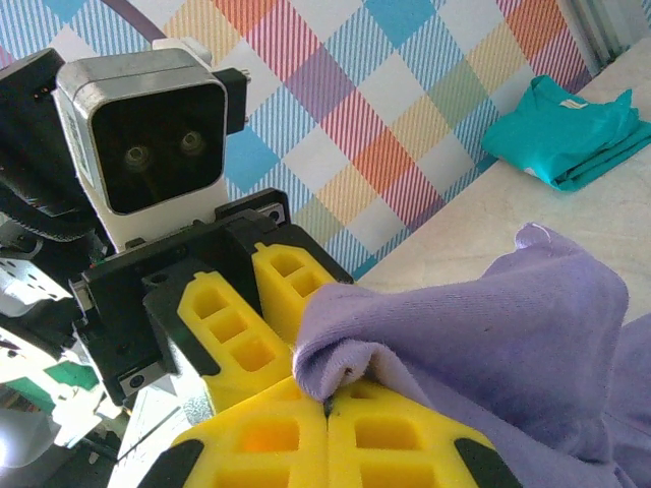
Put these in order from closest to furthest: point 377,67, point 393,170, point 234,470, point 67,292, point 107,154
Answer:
point 234,470
point 107,154
point 67,292
point 377,67
point 393,170

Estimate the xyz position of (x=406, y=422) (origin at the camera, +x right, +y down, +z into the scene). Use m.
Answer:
(0.015, 0.031, 0.070)

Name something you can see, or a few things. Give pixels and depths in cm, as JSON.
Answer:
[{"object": "teal garment", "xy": [565, 137], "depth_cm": 53.3}]

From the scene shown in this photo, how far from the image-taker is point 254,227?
157 millimetres

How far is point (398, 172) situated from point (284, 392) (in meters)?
0.688

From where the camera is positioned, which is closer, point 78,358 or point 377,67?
point 78,358

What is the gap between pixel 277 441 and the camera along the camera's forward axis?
0.073 metres

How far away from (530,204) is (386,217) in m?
0.264

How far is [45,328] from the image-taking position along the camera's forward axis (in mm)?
432

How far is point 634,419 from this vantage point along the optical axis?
0.309m

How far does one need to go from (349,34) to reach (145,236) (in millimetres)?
589

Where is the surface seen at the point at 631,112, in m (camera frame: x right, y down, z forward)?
(0.389, -0.167, 0.496)

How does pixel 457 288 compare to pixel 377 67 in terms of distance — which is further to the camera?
pixel 377 67

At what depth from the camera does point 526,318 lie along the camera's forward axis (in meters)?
0.098

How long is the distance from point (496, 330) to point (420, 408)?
0.111ft

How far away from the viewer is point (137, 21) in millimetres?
573

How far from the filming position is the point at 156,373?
16.2 centimetres

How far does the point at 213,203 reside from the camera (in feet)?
0.537
